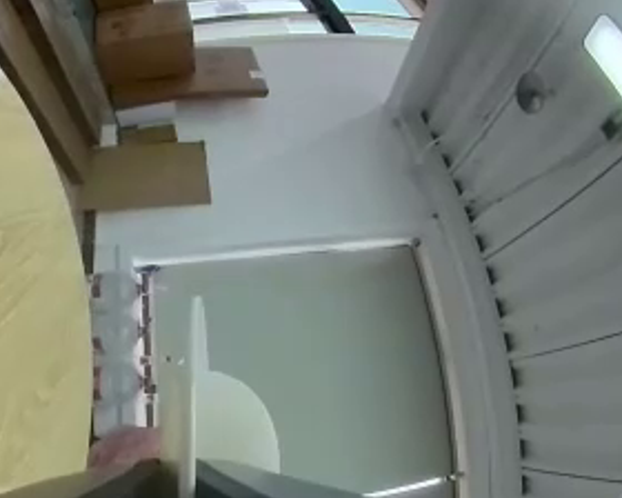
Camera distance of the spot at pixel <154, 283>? Approximately 211.5 cm.
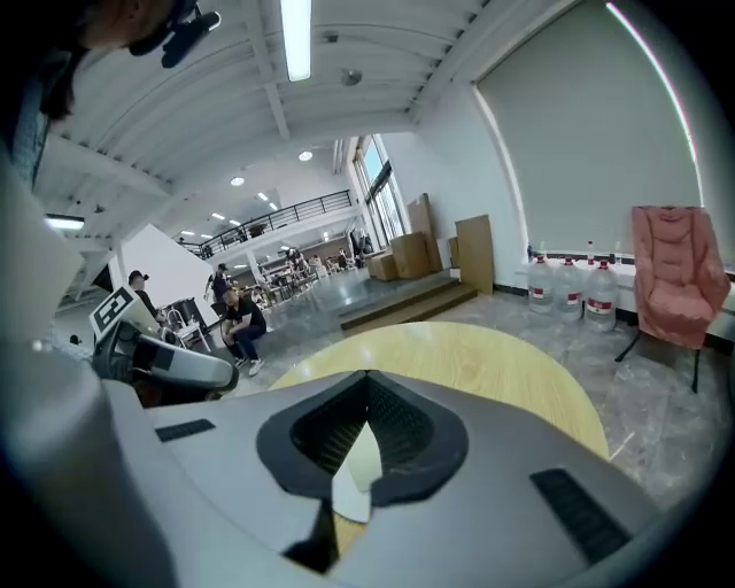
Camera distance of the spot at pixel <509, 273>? Approximately 170.8 cm.
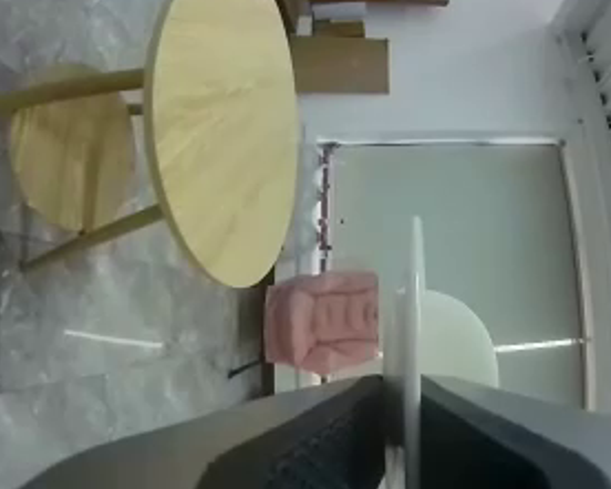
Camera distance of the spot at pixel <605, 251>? Approximately 190.7 cm.
